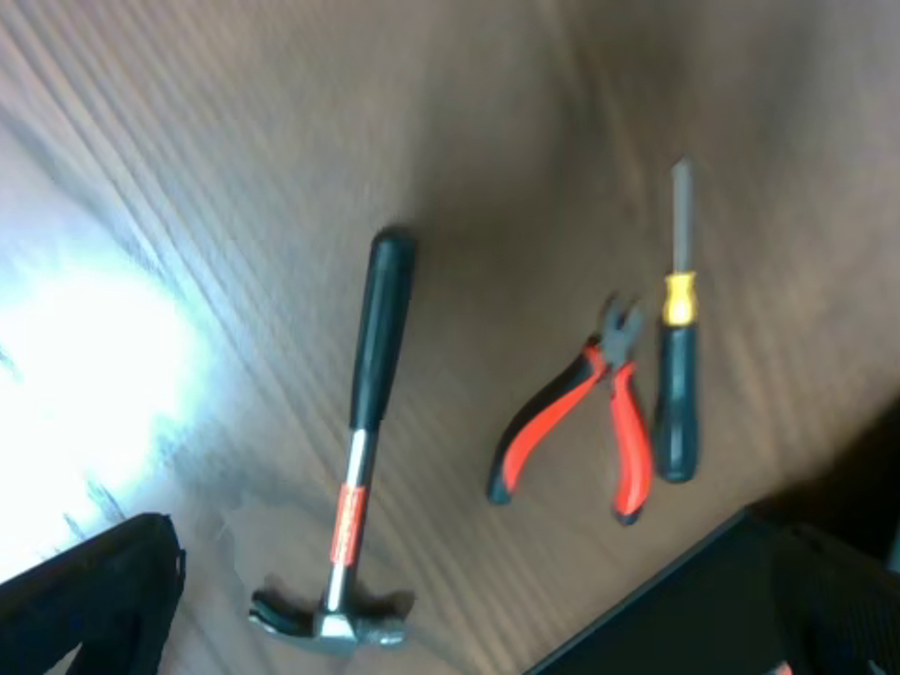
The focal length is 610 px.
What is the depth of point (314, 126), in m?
0.235
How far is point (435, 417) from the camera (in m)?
0.268
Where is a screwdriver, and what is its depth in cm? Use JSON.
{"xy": [675, 419], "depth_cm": 28.3}
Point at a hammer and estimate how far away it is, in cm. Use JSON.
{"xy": [347, 621], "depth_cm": 25.9}
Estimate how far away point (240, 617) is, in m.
0.263
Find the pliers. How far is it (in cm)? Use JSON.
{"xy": [606, 359], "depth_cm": 28.2}
